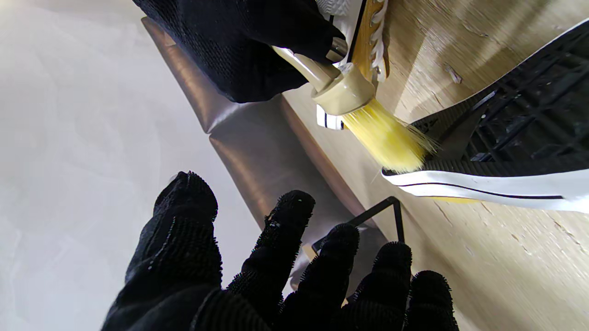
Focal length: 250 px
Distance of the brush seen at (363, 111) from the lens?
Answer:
16.8cm.
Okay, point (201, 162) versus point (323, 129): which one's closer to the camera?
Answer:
Point (323, 129).
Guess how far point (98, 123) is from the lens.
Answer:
64.0cm.
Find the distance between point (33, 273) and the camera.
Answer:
52.6cm.
